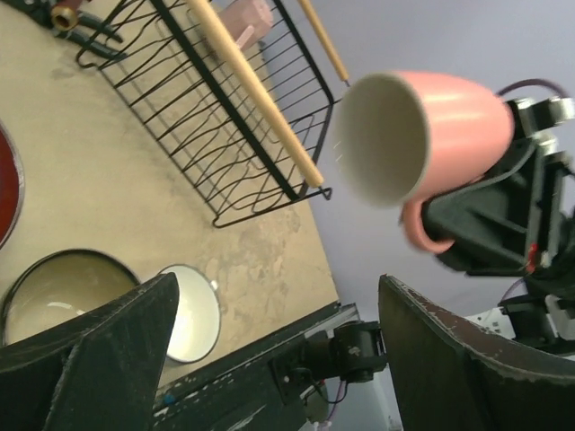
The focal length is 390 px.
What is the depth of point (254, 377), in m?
0.546
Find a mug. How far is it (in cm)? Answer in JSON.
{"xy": [412, 136], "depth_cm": 23.4}
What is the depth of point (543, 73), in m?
0.752
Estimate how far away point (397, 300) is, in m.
0.119
